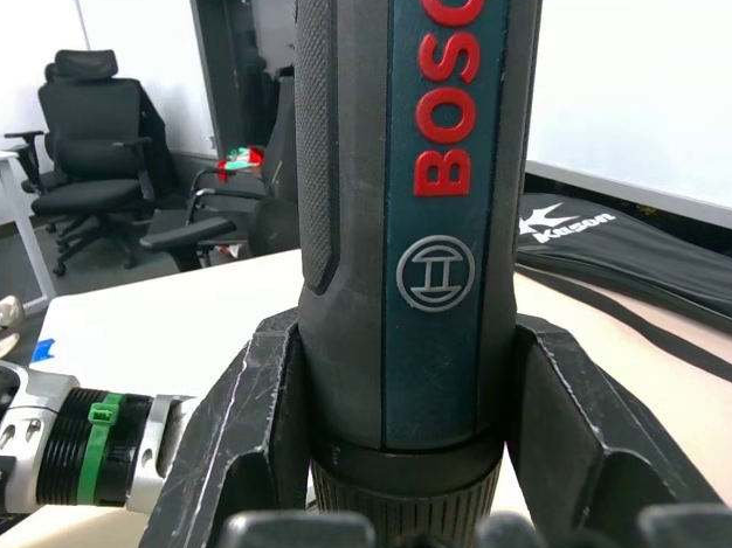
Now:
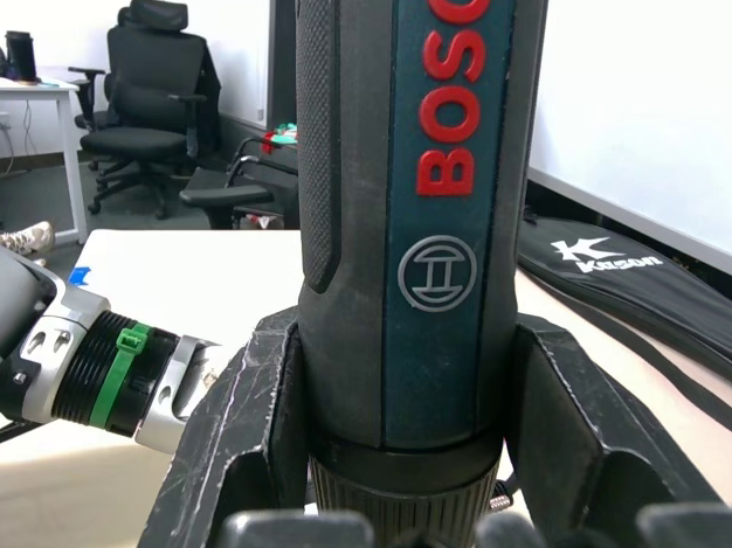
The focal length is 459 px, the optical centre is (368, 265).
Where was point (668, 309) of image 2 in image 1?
[625, 262]
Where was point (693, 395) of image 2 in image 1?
[660, 341]
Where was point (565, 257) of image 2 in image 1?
[522, 231]
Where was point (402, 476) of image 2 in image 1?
moved
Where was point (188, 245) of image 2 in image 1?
[152, 295]
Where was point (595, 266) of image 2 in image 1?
[552, 234]
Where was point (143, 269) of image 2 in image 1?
[109, 329]
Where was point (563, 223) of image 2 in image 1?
hidden
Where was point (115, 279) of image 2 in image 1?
[82, 345]
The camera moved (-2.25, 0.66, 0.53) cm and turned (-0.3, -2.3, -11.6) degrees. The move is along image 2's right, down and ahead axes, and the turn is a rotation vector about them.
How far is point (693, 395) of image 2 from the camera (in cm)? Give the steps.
Match in image 1: (660, 341)
Lens distortion: small
Without the rotation = (660, 341) rotated by (0.3, 2.3, 11.6) degrees = (664, 401)
Disparity in x = 664 - 693 = -29 px
Pixels from centre = 664 - 368 = 296 px
Depth = (focal length * move right - pixels from centre * move ahead) / disparity = (459 * (-2.25) - 296 * 0.53) / (-29) = (-1032.75 - 156.88) / (-29) = -1189.63 / (-29) = 41.0 cm
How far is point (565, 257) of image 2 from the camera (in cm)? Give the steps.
Match in image 1: (522, 231)
Lens distortion: small
Without the rotation = (522, 231) rotated by (0.3, 2.3, 11.6) degrees = (547, 262)
Disparity in x = 547 - 565 = -18 px
Pixels from centre = 547 - 368 = 179 px
Depth = (focal length * move right - pixels from centre * move ahead) / disparity = (459 * (-2.25) - 179 * 0.53) / (-18) = (-1032.75 - 94.87) / (-18) = -1127.62 / (-18) = 62.6 cm
